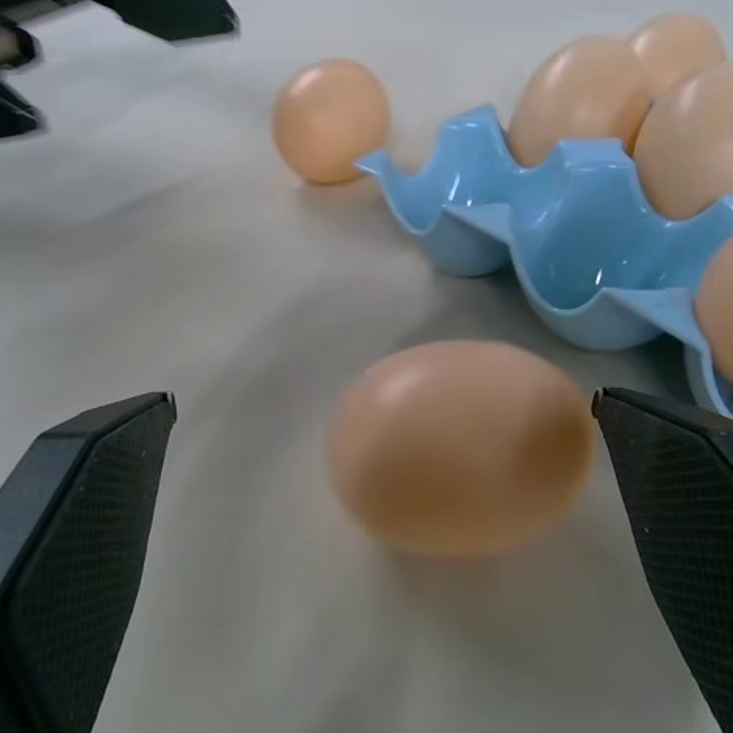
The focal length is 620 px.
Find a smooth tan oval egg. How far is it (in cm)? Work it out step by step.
Pixel: (593, 88)
Edge pixels: (517, 107), (654, 87)
Size in pixels = sqrt((654 - 517)^2 + (107 - 87)^2) = 138 px
Real size: about 4.4 cm
Depth = focal length * real size / size in pixels = 620 * 4.4 / 138 = 19.8 cm
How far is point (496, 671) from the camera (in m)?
0.105
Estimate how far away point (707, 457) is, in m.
0.072
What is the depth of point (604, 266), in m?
0.169
